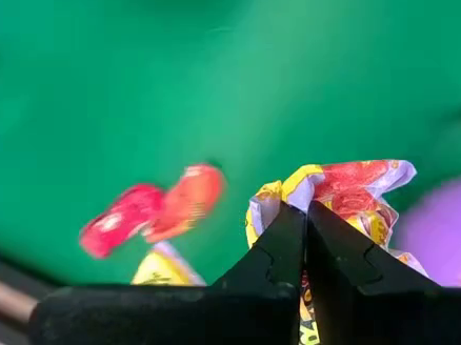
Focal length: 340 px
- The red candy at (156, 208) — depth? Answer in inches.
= 11.5
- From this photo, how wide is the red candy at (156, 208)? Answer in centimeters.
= 3.1
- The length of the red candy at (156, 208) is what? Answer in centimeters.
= 8.6
